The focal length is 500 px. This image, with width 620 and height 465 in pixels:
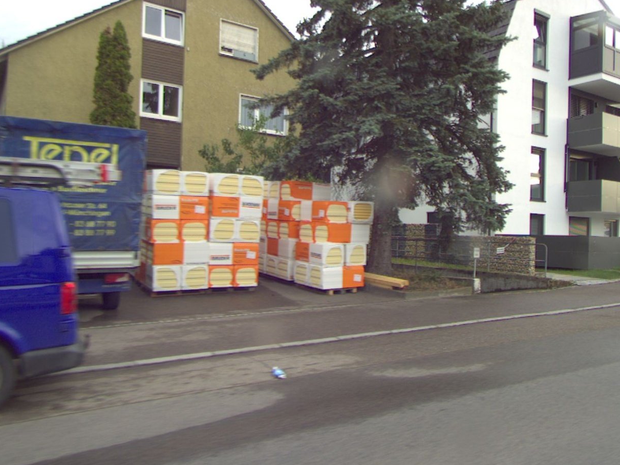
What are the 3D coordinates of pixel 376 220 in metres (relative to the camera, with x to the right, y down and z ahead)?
(1.54, -0.26, 11.91)

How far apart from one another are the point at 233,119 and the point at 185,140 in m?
2.38

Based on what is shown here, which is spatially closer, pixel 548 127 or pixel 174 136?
pixel 174 136

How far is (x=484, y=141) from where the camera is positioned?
12490 millimetres

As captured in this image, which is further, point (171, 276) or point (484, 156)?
point (484, 156)

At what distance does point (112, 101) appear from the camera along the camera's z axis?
48.2ft

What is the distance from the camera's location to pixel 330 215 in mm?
11733

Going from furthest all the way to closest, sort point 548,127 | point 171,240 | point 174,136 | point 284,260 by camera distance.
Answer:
point 548,127
point 174,136
point 284,260
point 171,240

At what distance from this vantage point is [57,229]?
14.5ft

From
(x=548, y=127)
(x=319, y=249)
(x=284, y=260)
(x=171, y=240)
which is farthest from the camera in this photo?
(x=548, y=127)

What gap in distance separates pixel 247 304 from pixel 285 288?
2.08m

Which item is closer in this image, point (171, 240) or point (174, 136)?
point (171, 240)

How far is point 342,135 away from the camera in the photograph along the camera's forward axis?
35.4ft

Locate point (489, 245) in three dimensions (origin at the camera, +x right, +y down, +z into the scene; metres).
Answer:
(5.93, 0.39, 17.12)

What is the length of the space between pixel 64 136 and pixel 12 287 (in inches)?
150

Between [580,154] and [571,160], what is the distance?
1.71 metres

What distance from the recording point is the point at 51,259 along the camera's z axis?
433 centimetres

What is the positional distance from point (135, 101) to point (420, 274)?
11046 mm

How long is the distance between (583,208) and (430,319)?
19.6m

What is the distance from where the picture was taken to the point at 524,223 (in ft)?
72.9

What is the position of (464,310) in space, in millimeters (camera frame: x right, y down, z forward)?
(2884, 1402, 9719)

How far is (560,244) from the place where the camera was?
18.6 metres

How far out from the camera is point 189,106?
18.1 m
